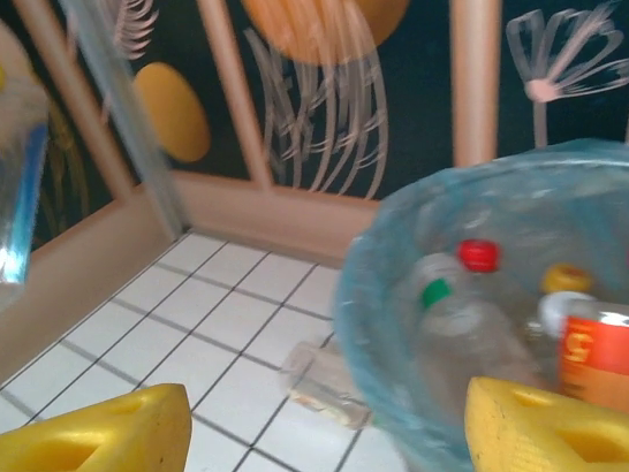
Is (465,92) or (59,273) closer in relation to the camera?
(465,92)

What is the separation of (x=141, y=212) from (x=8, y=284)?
68.1 centimetres

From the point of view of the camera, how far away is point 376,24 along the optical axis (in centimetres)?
50.6

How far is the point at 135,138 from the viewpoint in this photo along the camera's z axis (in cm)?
83.8

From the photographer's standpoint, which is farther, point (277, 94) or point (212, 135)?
point (212, 135)

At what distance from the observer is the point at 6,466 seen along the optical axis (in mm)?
62

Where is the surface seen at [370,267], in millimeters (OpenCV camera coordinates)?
(34, 19, 278)

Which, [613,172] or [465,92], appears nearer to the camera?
[613,172]

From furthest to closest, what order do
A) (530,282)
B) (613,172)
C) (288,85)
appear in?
(288,85) → (530,282) → (613,172)

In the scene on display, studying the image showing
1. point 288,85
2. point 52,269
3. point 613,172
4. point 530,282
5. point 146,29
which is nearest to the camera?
point 613,172

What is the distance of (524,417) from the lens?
2.80 inches

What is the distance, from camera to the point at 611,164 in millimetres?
318

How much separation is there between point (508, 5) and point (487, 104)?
0.099 m

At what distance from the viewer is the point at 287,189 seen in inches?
29.15

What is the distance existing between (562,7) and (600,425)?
44.7cm

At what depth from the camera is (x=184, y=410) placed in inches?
3.59

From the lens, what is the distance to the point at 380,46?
0.517 metres

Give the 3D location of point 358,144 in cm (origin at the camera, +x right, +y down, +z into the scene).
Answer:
(6.0, -12.3, 61.5)

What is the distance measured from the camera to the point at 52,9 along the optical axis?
0.696 meters

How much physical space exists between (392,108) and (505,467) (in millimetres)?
524

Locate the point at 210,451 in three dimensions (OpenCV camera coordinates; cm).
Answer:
(-11.7, 24.3, 50.8)

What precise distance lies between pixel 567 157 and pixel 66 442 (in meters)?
0.354

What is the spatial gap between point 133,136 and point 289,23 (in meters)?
0.414
